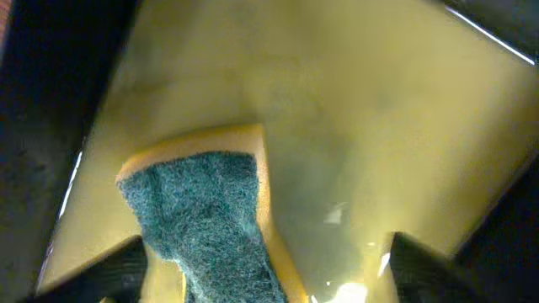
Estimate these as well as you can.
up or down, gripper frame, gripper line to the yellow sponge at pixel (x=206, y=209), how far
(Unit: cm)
up by 1.5
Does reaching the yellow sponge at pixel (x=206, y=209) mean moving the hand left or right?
left
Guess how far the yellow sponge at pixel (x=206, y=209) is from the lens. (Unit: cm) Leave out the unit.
9.1
